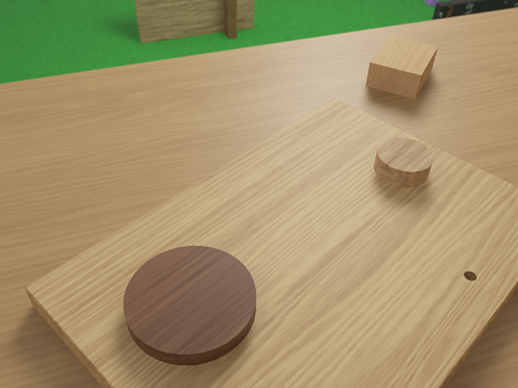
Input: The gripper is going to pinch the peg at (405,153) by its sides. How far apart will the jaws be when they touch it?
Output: About 0.030 m.
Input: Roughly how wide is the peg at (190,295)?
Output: About 0.054 m.
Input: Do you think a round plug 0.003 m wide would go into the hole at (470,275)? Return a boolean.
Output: True
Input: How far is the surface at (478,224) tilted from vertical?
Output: About 90 deg.
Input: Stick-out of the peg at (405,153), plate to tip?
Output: About 0.011 m.
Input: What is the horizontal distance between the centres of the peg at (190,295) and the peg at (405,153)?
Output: About 0.142 m.
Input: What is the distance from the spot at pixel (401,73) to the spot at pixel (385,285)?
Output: About 0.186 m.
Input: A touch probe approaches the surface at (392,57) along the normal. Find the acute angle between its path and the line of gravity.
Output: About 0 deg.
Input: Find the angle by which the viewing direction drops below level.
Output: About 43 deg.
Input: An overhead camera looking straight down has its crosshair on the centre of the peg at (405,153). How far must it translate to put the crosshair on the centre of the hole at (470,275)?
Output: About 0.076 m.
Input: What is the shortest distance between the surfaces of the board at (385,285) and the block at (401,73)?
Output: About 0.047 m.
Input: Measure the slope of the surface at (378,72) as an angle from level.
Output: About 90 deg.
